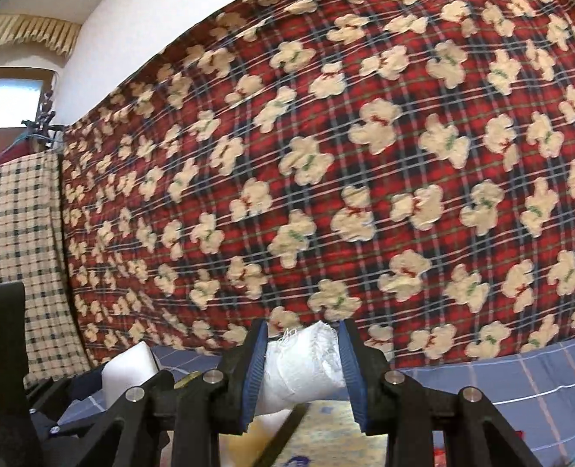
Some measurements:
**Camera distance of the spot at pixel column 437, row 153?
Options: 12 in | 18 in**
12 in

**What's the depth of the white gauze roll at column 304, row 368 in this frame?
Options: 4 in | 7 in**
4 in

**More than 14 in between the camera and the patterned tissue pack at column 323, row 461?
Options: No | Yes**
No

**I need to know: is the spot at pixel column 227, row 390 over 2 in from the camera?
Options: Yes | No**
Yes

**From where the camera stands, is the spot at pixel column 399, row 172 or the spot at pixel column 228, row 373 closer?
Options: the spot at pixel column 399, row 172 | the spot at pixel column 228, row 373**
the spot at pixel column 228, row 373

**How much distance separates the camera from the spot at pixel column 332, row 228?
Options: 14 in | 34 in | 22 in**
14 in

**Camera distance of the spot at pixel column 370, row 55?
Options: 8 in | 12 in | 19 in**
12 in

